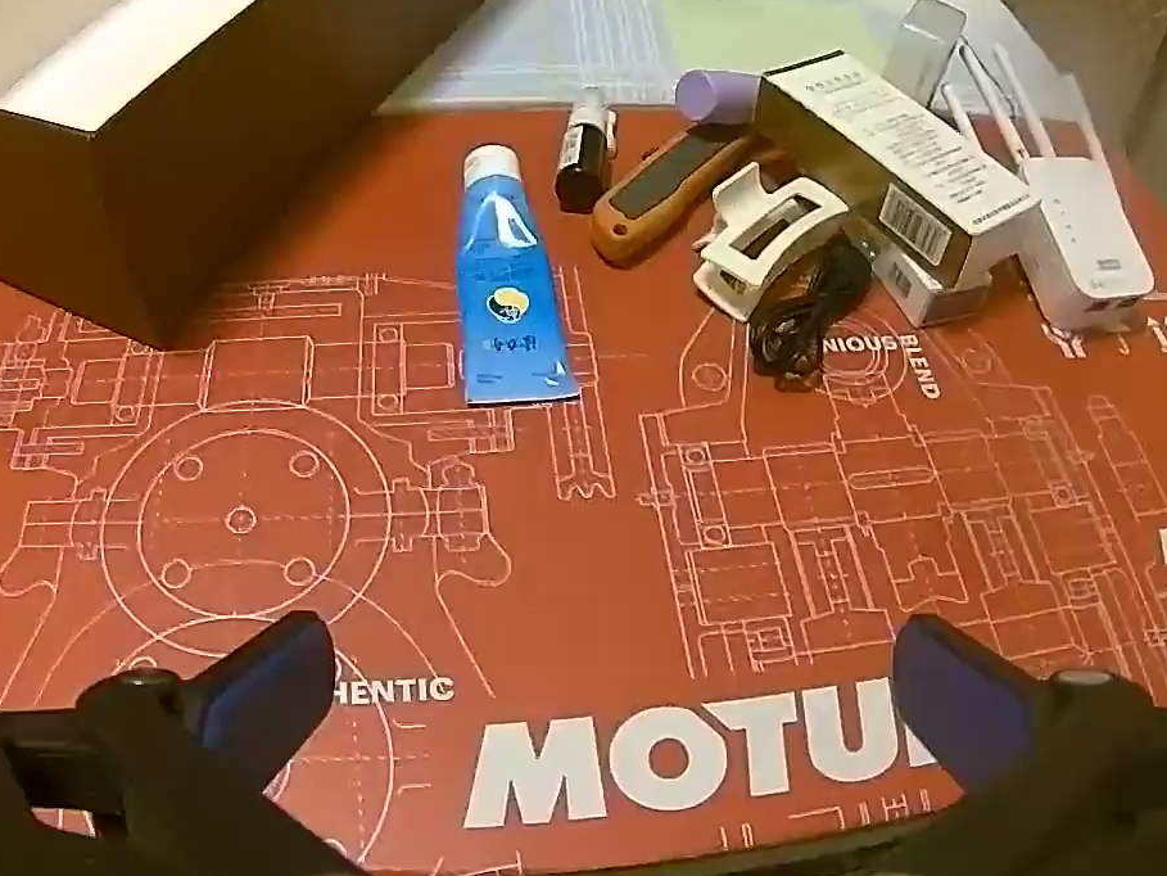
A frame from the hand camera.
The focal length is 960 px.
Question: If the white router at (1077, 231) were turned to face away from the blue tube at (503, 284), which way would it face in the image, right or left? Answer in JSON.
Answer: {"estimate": "right"}

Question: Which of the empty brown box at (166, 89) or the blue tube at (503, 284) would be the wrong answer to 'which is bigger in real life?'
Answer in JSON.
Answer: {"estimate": "the blue tube"}

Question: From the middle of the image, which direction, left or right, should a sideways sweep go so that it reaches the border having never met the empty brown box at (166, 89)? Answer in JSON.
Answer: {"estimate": "right"}

